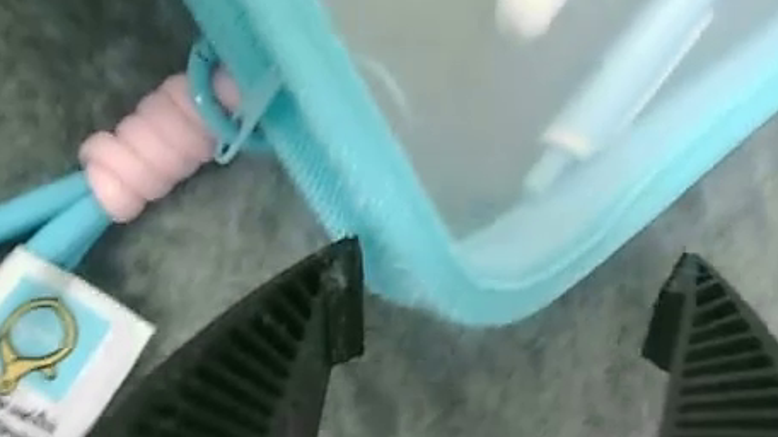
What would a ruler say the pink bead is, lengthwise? At full length, the pink bead measures close to 2.3 cm.
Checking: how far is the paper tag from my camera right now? The camera is separated from the paper tag by 13.2 cm.
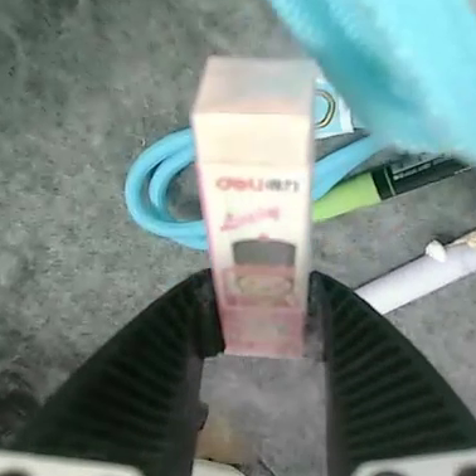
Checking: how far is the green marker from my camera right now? The camera is separated from the green marker by 18.2 cm.
